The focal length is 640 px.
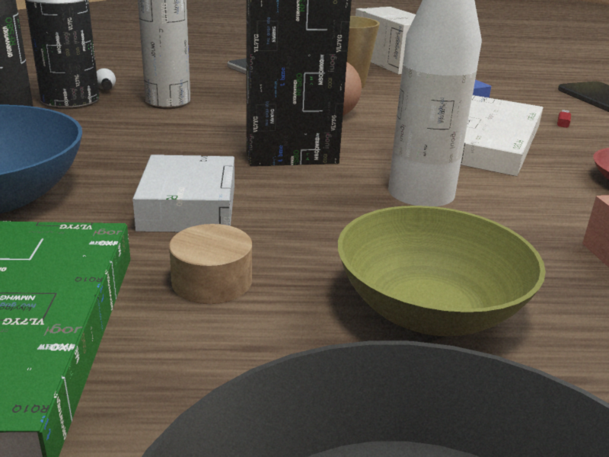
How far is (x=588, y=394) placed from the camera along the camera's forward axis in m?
0.294

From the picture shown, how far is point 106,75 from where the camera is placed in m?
0.795

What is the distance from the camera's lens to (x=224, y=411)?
28.6cm

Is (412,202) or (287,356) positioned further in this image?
(412,202)

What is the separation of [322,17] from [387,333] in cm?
30.0

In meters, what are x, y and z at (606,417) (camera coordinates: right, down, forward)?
(0.134, 0.084, 0.287)

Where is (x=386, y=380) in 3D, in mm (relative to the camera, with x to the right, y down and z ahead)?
(41, 75, 319)

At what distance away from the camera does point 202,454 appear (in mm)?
274

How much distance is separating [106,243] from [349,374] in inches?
7.72

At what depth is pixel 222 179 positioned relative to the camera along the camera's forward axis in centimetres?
52.1

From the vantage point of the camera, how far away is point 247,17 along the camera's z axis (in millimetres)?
576

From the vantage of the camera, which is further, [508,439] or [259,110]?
[259,110]

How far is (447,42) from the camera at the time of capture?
19.42 inches

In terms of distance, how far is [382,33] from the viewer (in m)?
0.950

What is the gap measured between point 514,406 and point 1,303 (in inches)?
10.99

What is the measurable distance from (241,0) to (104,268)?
3.788 ft

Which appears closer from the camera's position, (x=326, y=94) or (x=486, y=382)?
(x=486, y=382)

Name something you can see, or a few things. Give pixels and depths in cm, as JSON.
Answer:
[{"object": "cylinder", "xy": [211, 263], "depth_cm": 40.6}, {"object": "box", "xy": [499, 135], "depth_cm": 65.7}, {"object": "plug", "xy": [564, 119], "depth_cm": 75.7}, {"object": "bulb", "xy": [106, 79], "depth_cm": 78.7}]
